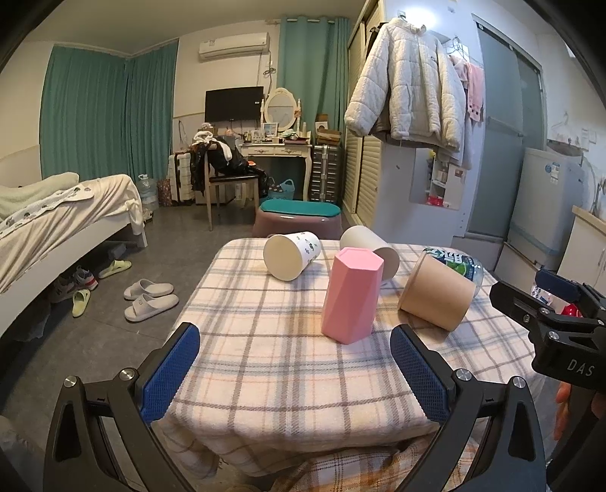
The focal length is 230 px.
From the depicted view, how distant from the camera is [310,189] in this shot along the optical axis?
238.7 cm

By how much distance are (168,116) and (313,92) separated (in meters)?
1.95

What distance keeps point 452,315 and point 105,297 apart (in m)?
1.48

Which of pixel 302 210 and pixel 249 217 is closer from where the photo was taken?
pixel 302 210

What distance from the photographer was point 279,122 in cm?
234.9

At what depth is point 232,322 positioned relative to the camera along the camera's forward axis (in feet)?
0.89

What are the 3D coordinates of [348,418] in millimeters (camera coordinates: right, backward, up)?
(48, -168, -140)

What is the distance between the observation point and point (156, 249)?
5.022 ft

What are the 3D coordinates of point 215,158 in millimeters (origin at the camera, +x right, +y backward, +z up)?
(-613, -1625, 782)

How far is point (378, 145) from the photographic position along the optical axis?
142.5cm

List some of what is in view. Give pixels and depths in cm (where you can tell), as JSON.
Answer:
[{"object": "grey floor", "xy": [182, 235], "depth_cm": 179.1}, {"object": "bed", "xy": [57, 227]}, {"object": "white puffer jacket", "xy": [409, 87], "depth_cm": 77.7}]

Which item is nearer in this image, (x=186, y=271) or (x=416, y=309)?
(x=416, y=309)

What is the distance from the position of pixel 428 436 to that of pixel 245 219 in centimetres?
213.1

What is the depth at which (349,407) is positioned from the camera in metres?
0.18

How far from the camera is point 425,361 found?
74mm

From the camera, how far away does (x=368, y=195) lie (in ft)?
5.67

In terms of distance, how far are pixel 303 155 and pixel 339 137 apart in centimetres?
42.9

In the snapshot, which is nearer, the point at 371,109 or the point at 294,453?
the point at 294,453
